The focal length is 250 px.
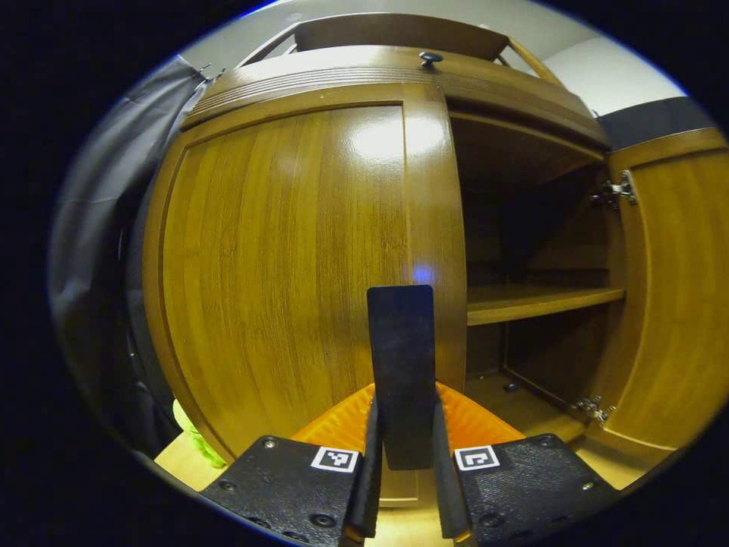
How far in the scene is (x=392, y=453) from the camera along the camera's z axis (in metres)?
0.098

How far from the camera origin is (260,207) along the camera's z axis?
151 millimetres

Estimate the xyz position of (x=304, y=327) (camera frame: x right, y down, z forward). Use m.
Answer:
(-0.040, 0.039, 0.150)

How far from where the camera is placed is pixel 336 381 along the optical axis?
0.151 metres

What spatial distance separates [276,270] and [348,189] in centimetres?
7.5

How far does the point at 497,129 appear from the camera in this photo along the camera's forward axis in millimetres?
173

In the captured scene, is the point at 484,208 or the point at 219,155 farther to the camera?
the point at 484,208

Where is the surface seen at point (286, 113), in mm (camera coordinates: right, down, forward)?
(-70, -144, 148)

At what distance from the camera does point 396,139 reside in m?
0.151

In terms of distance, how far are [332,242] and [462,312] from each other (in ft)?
0.325

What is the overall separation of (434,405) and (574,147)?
0.323 meters

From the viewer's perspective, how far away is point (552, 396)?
0.980ft

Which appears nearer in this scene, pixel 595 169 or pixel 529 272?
pixel 595 169

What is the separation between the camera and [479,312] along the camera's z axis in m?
0.171

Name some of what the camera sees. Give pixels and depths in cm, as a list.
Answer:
- upright flat black door handle (400, 357): 10.3 cm

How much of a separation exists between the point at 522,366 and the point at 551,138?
514 mm

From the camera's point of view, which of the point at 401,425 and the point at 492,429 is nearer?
the point at 492,429

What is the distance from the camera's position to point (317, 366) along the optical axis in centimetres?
15.1
